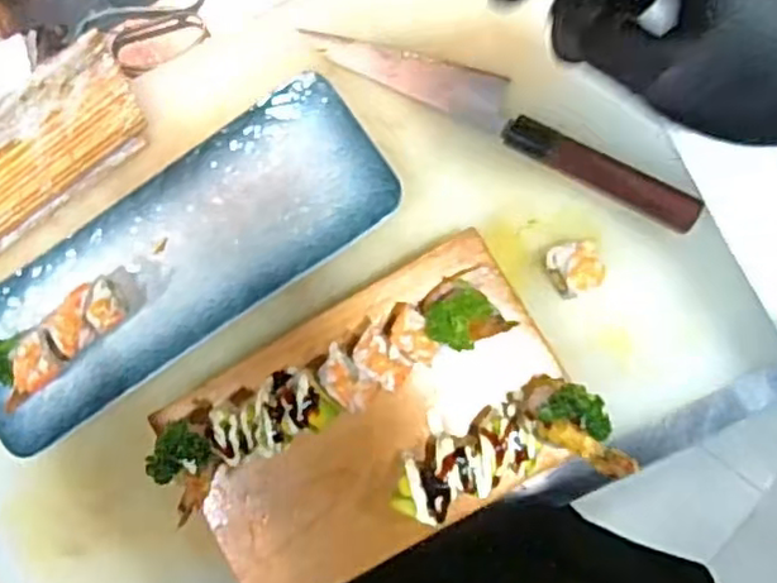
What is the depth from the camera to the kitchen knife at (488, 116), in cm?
55.2
